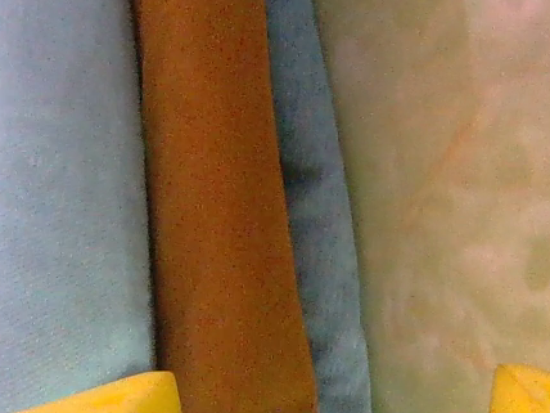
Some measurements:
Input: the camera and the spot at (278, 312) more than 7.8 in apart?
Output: No.
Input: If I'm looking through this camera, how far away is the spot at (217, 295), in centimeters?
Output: 12.7 cm.
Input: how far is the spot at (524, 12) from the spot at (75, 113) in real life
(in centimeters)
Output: 11.7 cm.
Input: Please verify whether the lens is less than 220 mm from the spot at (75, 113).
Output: Yes.
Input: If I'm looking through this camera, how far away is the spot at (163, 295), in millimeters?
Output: 135 mm.
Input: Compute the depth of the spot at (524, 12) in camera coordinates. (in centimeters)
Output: 11.7 cm.
